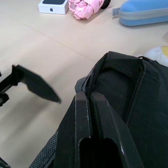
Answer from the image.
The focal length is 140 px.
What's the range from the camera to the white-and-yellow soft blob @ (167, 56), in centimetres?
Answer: Around 29.9 centimetres.
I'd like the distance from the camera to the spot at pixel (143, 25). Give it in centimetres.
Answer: Around 41.1 centimetres.
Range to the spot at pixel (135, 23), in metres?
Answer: Around 0.408 metres.
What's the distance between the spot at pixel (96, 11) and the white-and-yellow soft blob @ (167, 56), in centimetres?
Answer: Around 27.0 centimetres.
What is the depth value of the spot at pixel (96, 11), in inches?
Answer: Around 17.7 inches.
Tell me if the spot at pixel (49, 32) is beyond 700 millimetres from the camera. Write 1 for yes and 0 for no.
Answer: 0
